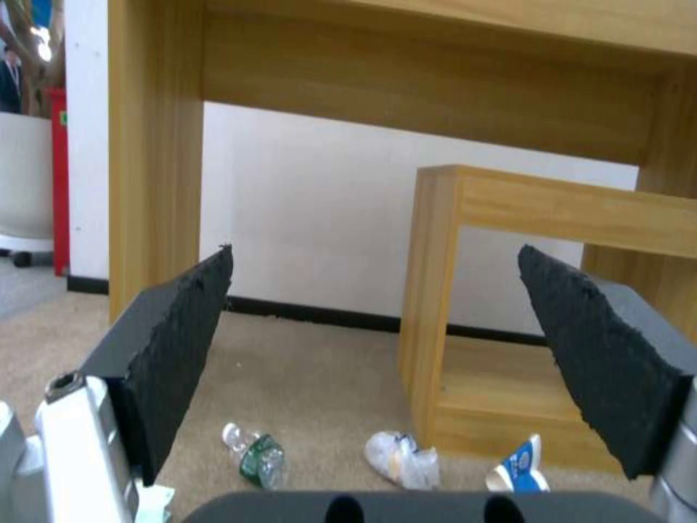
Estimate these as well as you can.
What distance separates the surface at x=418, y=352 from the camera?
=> Approximately 86.9 cm
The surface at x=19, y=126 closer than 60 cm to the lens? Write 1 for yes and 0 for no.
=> 0
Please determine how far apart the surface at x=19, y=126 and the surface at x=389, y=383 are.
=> Approximately 161.2 cm
